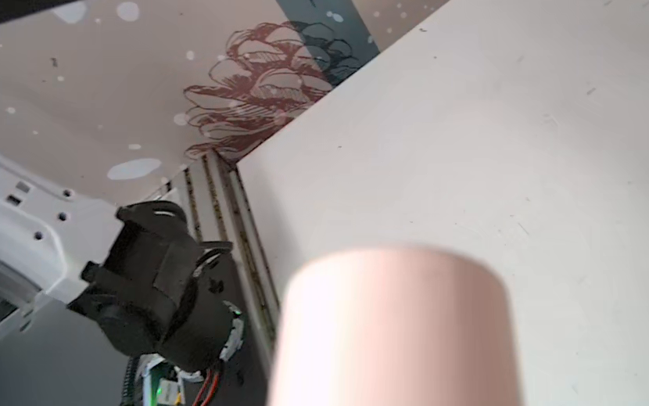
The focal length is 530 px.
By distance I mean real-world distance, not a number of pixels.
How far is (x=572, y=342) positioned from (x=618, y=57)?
0.27 meters

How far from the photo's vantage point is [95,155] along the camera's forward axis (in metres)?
0.73

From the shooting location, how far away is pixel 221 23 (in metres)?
0.68

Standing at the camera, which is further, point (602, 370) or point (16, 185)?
point (16, 185)

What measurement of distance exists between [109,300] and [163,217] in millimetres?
79

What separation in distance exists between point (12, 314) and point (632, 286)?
2.433 feet

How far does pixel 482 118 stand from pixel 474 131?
1.6 cm

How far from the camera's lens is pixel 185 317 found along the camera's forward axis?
1.514 ft

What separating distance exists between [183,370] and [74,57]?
1.261 feet

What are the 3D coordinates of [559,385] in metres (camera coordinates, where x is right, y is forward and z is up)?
(0.152, 0.327, -0.109)

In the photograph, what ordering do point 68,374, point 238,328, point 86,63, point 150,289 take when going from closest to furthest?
point 150,289
point 238,328
point 68,374
point 86,63

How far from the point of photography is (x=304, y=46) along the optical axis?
0.73 meters

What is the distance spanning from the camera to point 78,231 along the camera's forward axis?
40.6 cm

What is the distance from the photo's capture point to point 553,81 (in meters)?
0.48

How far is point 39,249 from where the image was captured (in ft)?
1.28

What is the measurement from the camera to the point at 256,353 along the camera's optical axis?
0.48 m

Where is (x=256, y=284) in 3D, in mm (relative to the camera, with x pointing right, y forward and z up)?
(-63, 558, -75)

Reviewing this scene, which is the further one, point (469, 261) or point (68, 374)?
point (68, 374)

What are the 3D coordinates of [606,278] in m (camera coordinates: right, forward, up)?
(0.197, 0.346, -0.049)

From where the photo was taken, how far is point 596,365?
12.60 inches

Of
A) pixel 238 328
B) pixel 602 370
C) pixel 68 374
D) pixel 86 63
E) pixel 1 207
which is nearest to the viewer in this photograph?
pixel 602 370

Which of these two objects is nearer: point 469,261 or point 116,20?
point 469,261

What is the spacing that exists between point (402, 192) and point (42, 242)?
291mm
